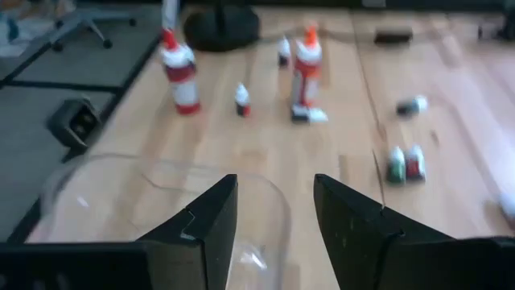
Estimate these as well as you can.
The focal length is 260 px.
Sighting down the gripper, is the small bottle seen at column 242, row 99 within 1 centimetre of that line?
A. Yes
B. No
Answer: B. No
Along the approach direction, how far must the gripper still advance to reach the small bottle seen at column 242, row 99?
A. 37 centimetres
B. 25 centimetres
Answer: B. 25 centimetres
